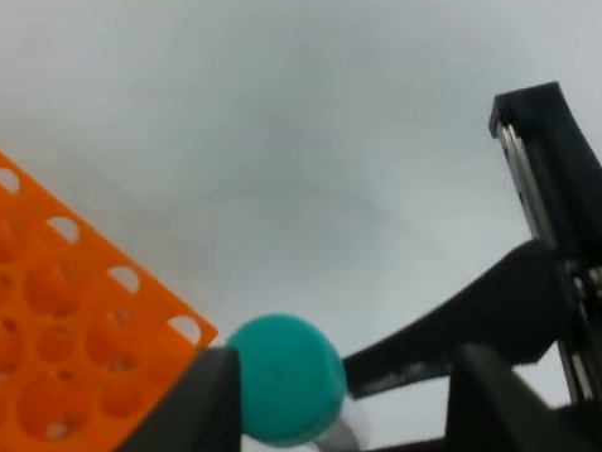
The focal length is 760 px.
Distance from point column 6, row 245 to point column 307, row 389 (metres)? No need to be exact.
Approximately 0.26 metres.

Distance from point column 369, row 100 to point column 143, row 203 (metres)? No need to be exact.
Approximately 0.15 metres.

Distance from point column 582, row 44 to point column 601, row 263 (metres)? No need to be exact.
Approximately 0.39 metres.

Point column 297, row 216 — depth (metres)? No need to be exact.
Around 0.42 metres.

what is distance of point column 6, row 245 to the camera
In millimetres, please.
The depth is 341 millimetres.

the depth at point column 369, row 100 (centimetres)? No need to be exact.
Close to 46 centimetres.

